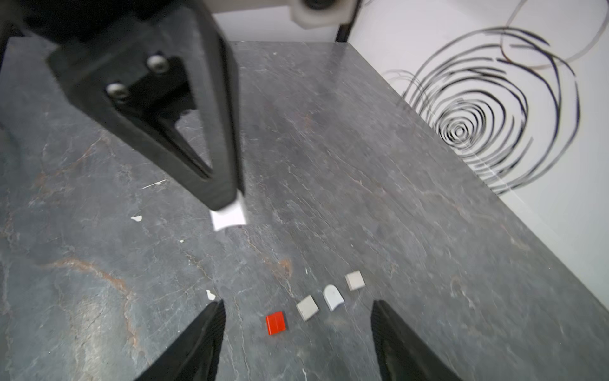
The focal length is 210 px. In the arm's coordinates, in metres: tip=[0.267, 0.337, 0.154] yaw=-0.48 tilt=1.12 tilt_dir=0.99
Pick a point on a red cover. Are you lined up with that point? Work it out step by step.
Red cover: at (275, 323)
Spot straight below the gripper: (269, 338)
Gap right in the image ~ 0.004 m
Gap up in the image ~ 0.011 m
Image right, in the arm's axes = (cos(yaw), sin(yaw)) = (cos(-0.48), sin(-0.48)) = (0.887, -0.462)
Image up, in the arm's axes = (-sin(yaw), cos(yaw)) = (0.462, 0.887)
Move = gap right * image right + gap up * image up = 0.004 * (0.887, -0.462) + 0.011 * (0.462, 0.887) = (0.009, 0.008) m
Target = tip + move = (0.267, 0.337) + (0.009, 0.008) = (0.276, 0.345) m
Length of the move = sqrt(0.009**2 + 0.008**2) = 0.012 m
Lined up (within 0.02 m)? 0.012 < 0.02, so yes
